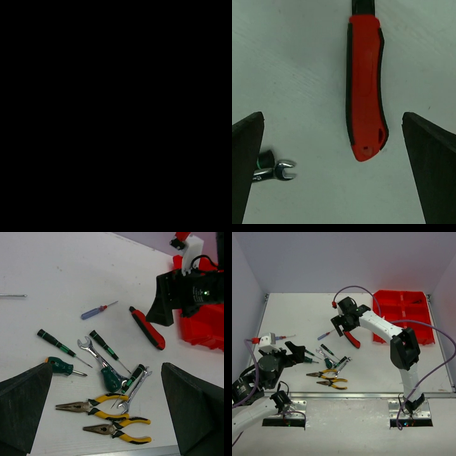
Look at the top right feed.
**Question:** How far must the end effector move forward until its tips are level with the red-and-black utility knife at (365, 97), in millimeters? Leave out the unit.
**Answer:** 60

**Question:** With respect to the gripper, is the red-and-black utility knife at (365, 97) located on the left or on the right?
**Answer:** right

